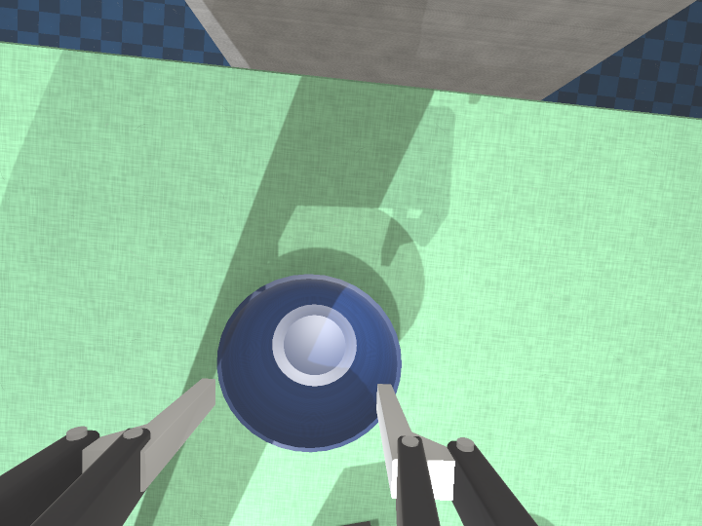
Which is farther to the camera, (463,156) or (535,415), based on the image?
(535,415)

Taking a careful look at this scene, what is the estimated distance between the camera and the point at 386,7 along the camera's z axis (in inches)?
26.23

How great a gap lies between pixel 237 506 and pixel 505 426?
0.230 metres

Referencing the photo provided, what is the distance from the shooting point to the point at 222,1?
27.47 inches

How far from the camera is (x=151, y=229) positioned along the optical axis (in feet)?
0.884

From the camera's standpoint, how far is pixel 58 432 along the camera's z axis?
284 millimetres

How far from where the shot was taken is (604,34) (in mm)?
684

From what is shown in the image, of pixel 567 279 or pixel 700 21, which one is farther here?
pixel 700 21

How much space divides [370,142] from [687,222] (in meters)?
0.255

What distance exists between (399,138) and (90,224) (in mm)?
242

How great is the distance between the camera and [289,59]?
922mm

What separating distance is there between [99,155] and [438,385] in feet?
1.027

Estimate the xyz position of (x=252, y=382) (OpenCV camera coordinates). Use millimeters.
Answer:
(-72, 87, 260)

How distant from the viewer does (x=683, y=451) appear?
0.297 meters

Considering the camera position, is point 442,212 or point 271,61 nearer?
point 442,212

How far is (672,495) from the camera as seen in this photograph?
0.301 meters

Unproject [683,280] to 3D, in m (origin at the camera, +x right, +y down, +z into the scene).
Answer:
(0.264, 0.014, 0.282)
